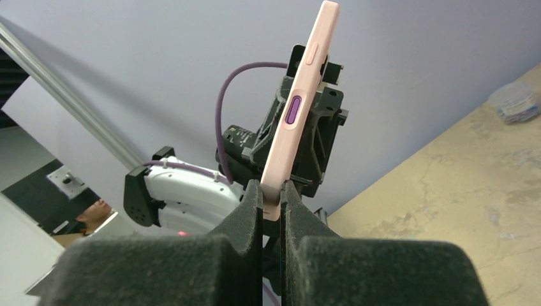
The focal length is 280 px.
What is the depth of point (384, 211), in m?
0.566
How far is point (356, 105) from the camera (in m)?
0.663
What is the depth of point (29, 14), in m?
0.665
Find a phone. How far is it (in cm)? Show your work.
Position in the image: (277, 171)
Endpoints: (285, 106), (308, 113)
Size in pixels = sqrt((308 - 285)^2 + (113 - 106)^2) = 24 px
Actual size ≈ 1.3 cm
Depth = focal length * actual size / size in pixels = 280 * 1.3 / 24 = 15.2 cm
